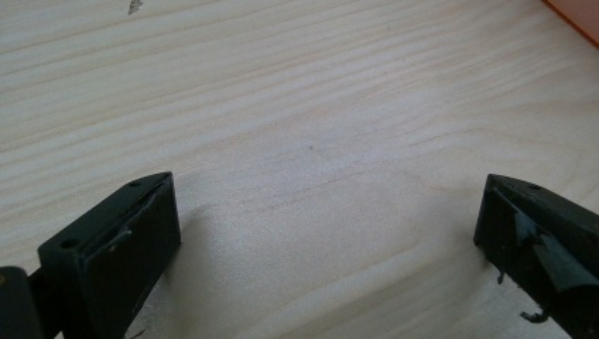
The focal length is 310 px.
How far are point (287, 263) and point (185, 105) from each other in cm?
7.6

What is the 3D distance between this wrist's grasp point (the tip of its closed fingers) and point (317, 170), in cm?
0.8

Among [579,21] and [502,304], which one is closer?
[502,304]

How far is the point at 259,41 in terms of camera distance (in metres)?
0.141

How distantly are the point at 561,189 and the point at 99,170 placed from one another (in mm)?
170

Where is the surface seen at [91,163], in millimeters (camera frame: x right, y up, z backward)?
(-78, 3, -115)

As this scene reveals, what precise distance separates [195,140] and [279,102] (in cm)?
3.7

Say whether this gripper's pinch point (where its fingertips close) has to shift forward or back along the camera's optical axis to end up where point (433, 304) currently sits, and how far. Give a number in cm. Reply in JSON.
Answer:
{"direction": "back", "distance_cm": 1.9}

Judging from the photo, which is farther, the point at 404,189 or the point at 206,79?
the point at 206,79

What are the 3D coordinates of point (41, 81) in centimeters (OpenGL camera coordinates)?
(-11.1, 3.8, -13.1)

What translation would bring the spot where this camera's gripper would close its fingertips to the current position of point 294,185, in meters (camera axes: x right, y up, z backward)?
(-0.011, 0.002, 0.003)

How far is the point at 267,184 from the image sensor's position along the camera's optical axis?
11.1 cm

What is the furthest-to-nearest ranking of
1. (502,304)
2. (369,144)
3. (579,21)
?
(579,21) > (369,144) > (502,304)

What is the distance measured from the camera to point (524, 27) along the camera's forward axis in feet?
0.480

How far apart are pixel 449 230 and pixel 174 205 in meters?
0.089

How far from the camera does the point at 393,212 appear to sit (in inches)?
4.21

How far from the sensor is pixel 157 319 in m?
0.092

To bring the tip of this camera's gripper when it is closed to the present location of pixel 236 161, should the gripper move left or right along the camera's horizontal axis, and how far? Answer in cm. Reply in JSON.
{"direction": "left", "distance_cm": 3.3}

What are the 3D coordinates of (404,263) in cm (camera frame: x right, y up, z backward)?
(3.4, -3.0, -9.9)

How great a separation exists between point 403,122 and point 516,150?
0.044 meters

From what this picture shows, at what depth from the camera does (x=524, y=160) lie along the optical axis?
0.116 meters

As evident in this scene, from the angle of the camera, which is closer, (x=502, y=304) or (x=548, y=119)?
(x=502, y=304)

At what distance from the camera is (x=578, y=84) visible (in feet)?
0.432

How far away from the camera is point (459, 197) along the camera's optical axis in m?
0.109

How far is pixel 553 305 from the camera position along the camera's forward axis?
0.217 ft

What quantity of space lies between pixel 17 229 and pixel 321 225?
0.103 m

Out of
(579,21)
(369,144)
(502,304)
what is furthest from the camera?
(579,21)
